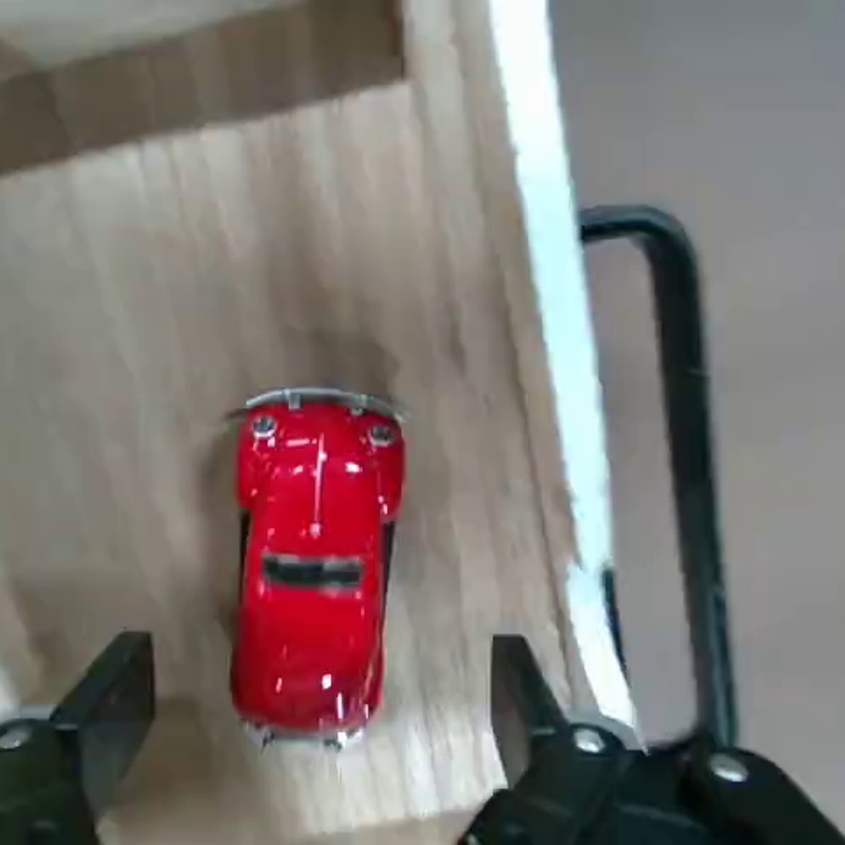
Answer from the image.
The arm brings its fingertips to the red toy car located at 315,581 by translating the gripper 0.003 m left, 0.015 m up and 0.007 m forward.
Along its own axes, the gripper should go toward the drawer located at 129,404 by 0.058 m left and 0.054 m up.
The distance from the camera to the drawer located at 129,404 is 0.193 m.
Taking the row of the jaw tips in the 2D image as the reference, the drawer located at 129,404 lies above it.
